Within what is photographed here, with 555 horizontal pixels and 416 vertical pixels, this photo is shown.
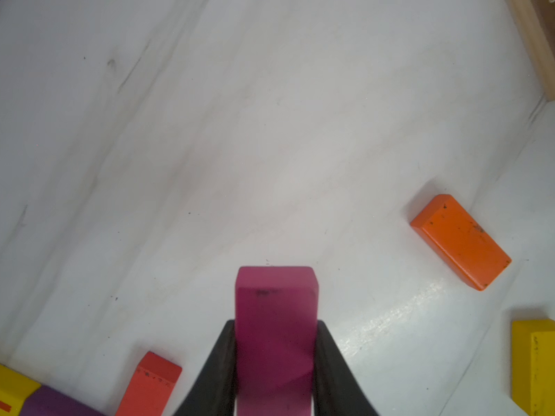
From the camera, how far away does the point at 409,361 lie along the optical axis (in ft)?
0.588

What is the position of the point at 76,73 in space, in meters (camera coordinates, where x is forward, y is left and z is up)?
(0.161, 0.143, 0.089)

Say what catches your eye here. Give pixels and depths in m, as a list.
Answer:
- magenta block [276, 295]: 0.077 m

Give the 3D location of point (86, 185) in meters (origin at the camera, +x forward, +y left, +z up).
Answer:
(0.168, 0.138, 0.016)

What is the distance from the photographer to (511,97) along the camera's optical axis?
0.165 metres

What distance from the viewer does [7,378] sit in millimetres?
174

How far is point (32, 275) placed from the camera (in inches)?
6.80

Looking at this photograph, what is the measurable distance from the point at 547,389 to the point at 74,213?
355mm

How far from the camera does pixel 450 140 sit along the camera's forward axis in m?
0.167

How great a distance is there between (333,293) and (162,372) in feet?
0.439

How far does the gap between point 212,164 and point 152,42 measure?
0.294 ft

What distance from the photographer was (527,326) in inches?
6.74

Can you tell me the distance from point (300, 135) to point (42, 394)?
26.3 cm

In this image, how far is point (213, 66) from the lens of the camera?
16.2cm

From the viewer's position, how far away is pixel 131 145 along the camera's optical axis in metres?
0.166
